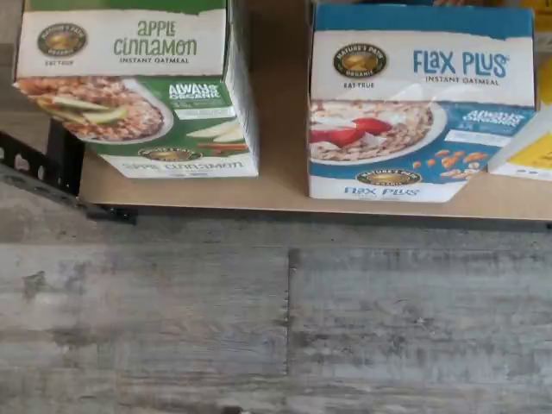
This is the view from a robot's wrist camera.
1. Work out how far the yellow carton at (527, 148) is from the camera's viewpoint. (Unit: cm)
Approximately 40.3 cm
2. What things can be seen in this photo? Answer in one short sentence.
Boxes of instant oatmeal and part of some yellow packaging sit on a shelf above a floor.
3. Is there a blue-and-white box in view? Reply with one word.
Yes
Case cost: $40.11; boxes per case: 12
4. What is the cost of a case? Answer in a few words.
$40.11
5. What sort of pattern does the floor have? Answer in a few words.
Grey, weathered wood grain
